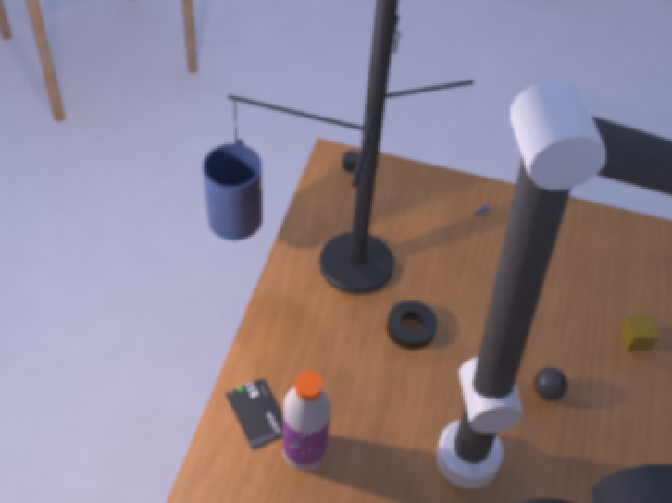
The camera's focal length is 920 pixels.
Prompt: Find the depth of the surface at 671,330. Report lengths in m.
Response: 1.26

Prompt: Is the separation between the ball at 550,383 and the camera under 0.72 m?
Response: No

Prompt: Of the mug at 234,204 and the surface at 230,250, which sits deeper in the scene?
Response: surface at 230,250

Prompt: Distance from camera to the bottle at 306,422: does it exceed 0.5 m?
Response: Yes

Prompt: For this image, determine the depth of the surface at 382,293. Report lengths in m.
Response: 1.27

